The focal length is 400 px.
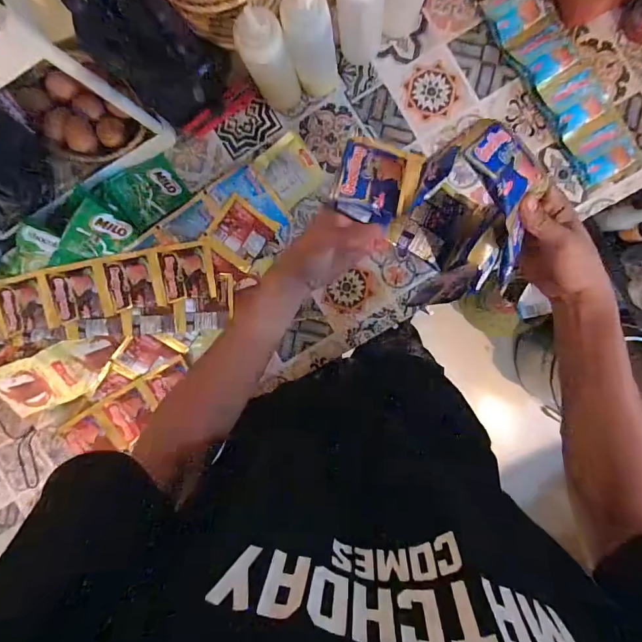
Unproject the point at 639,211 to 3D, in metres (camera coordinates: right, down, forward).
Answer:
(0.656, -0.227, 0.802)

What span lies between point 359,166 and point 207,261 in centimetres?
30.3

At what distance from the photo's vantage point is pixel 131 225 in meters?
0.589

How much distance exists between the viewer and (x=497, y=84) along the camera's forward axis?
21.72 inches

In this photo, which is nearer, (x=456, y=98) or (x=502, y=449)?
(x=456, y=98)

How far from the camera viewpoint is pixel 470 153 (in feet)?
0.987

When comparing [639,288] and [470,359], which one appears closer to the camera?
[639,288]

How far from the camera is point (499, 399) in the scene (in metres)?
1.519

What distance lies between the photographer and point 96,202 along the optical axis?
1.886 ft

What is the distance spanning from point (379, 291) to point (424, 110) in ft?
0.912

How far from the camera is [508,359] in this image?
1411 mm

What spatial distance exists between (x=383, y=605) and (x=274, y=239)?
18.52 inches

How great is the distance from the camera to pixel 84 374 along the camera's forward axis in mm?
637

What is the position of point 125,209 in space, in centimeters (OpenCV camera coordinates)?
(-29.2, -16.8, 59.0)

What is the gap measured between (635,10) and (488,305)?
0.897 metres

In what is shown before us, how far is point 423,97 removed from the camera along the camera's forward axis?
0.567 m

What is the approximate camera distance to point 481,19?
540 mm

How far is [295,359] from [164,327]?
204mm

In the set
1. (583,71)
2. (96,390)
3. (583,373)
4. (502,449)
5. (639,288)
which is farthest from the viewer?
(502,449)

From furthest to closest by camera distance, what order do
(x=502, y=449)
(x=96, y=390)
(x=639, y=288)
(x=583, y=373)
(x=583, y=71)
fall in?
(x=502, y=449) → (x=639, y=288) → (x=96, y=390) → (x=583, y=71) → (x=583, y=373)

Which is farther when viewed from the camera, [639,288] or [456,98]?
[639,288]

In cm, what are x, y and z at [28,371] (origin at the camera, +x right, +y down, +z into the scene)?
(-43.1, 7.2, 60.5)

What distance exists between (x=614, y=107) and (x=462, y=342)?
3.702 ft
